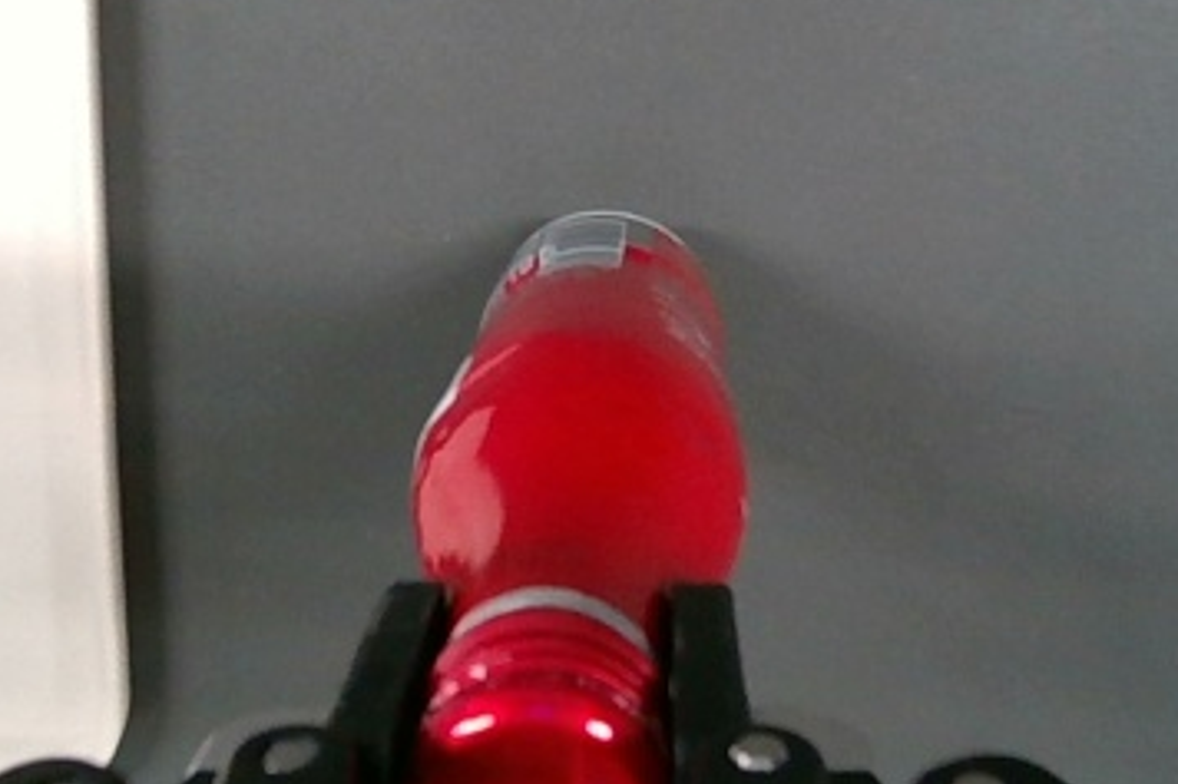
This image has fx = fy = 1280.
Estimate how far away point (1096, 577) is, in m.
0.34
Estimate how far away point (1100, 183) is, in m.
0.33
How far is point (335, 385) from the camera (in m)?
0.34
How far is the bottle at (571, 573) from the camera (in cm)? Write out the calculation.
True span ≈ 4.0 cm
Edges: (424, 568), (718, 579)
Apparent span = √((718 − 424)² + (579 − 568)²) = 294 px
Depth = focal length × true span / apparent span = 1280 × 4.0 / 294 = 17.4 cm
